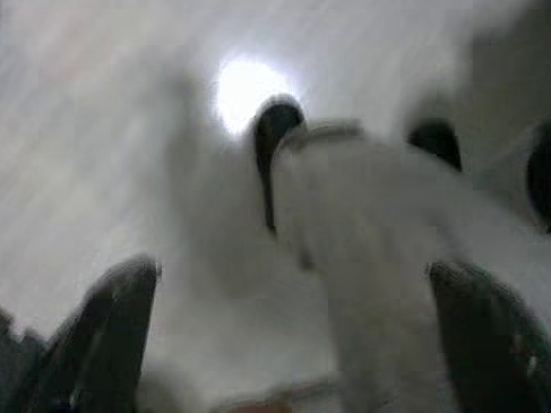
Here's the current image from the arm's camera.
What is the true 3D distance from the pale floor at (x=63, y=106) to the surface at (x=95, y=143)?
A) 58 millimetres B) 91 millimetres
A
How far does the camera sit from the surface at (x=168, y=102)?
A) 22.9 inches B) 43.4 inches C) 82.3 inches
A
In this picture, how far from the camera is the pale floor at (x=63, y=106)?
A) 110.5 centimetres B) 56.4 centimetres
B
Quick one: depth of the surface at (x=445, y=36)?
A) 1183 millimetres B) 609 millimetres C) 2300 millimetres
B
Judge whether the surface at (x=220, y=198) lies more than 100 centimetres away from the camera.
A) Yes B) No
B
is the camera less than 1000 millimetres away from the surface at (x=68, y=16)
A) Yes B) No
A
